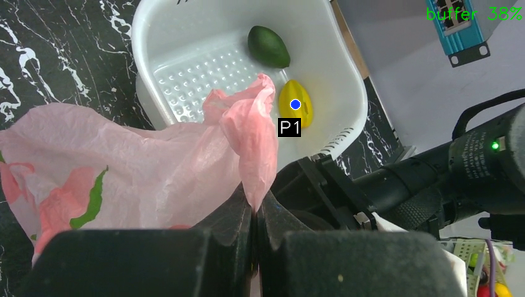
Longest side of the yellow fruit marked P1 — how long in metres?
0.097 m
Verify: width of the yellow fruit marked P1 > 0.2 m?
no
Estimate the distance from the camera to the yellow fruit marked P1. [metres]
0.515 m
